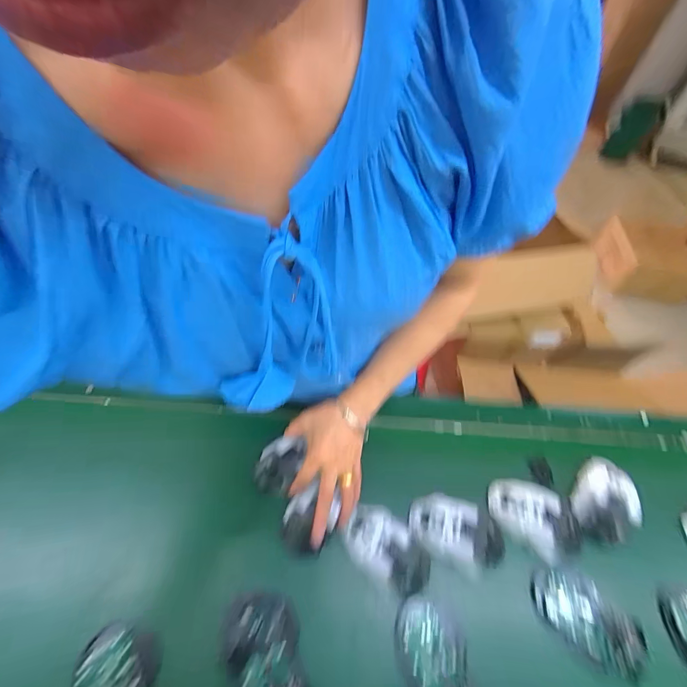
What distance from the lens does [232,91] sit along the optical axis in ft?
0.50

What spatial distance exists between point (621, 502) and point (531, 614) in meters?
0.19

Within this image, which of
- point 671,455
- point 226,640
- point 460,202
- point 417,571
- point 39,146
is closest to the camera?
point 39,146

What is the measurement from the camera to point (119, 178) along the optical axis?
0.15m

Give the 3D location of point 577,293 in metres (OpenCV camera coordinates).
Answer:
(0.813, -0.175, 1.200)

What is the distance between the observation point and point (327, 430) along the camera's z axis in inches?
16.74

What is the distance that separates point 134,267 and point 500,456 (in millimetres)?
567

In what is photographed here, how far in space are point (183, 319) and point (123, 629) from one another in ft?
1.25

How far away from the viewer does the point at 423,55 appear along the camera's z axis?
6.48 inches

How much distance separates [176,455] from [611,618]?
600 millimetres

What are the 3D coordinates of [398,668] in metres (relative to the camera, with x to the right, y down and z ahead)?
(0.057, 0.340, 0.362)

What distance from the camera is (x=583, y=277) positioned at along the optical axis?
3.971ft

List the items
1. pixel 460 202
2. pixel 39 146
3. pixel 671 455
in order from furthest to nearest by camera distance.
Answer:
pixel 671 455 → pixel 460 202 → pixel 39 146

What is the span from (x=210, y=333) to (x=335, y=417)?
244 millimetres

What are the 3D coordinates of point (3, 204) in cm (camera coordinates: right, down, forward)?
(-13.1, -5.3, 13.3)

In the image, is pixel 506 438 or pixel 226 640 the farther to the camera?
pixel 506 438

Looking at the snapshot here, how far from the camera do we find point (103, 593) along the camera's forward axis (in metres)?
0.41

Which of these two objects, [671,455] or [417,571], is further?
[671,455]

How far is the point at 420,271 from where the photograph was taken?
0.804ft

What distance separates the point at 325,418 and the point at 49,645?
14.44 inches

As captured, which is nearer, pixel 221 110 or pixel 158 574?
pixel 221 110

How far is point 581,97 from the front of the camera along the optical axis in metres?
0.20

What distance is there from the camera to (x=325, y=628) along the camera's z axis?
385 mm
